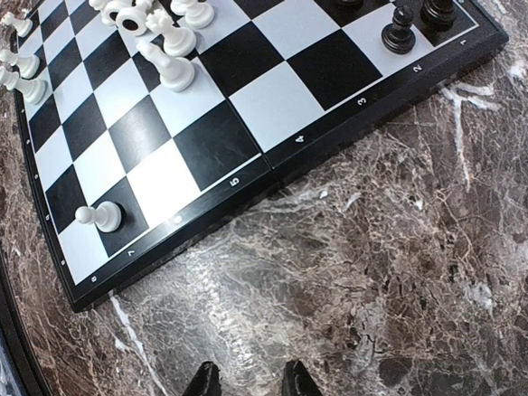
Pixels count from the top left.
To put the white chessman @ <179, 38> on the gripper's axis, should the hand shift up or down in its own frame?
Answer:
up
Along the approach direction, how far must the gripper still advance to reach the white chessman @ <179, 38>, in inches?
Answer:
3.8
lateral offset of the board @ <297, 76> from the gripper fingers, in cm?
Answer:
right: 2.0
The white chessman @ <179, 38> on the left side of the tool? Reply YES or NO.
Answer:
YES
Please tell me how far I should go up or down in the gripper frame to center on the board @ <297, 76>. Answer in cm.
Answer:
up: 8.9
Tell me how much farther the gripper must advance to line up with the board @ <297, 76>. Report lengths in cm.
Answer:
7.9
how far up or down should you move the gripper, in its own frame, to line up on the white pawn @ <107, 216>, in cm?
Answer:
up: 2.5
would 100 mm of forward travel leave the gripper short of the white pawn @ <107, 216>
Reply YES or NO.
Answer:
NO
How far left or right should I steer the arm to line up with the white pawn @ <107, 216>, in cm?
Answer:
left: 7.3
